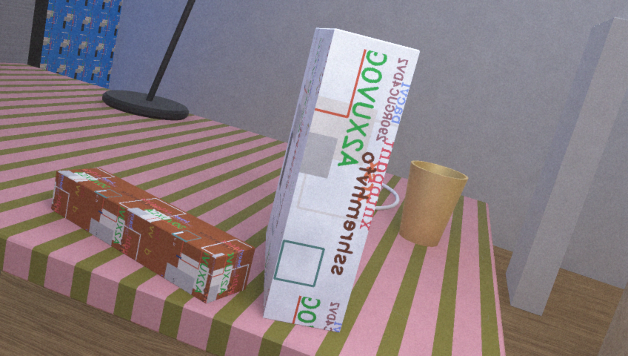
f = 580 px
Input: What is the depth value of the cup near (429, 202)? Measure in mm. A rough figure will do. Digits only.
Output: 674
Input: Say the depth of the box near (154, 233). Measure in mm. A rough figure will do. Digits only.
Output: 449
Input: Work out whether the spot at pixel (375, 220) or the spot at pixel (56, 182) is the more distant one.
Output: spot at pixel (375, 220)
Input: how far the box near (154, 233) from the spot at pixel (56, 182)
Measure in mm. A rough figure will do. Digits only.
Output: 129
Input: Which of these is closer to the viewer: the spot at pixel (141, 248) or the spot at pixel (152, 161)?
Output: spot at pixel (141, 248)
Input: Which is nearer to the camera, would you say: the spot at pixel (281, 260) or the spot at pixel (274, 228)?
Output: spot at pixel (281, 260)
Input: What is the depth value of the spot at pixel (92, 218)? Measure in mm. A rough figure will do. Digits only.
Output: 489
